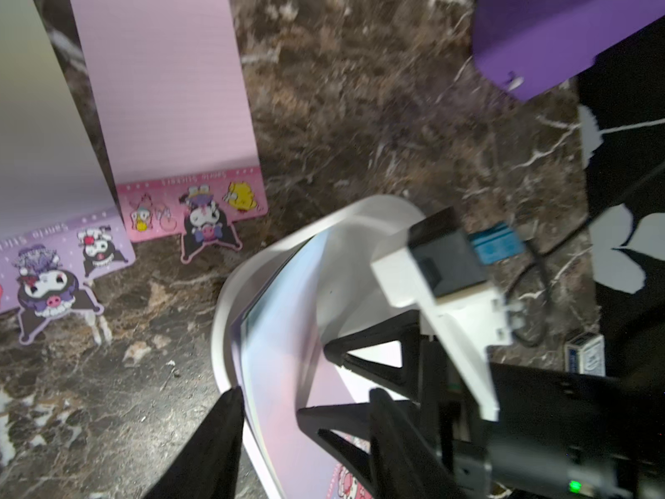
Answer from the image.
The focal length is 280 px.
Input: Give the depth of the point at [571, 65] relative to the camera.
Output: 12.3 in
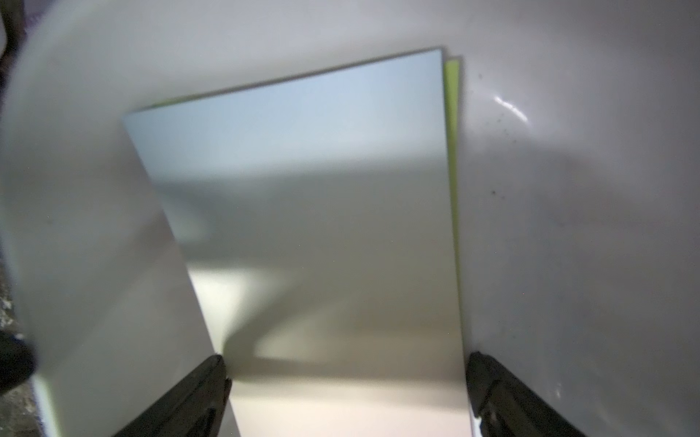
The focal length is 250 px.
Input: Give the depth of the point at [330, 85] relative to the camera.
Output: 2.6 in
